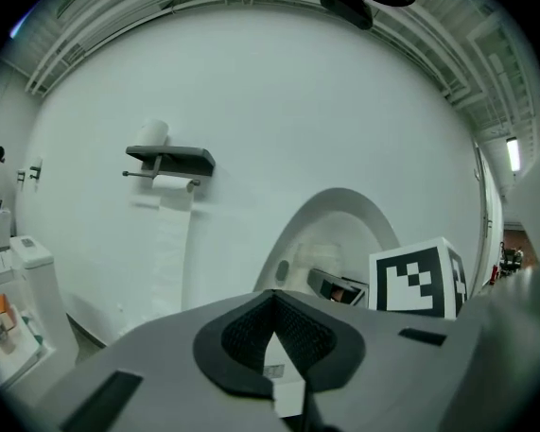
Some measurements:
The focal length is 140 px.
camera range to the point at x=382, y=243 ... 302 mm
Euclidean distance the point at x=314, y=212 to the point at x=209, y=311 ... 265 mm
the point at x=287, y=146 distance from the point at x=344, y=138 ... 225 mm
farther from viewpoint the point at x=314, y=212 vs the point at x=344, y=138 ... the point at x=344, y=138
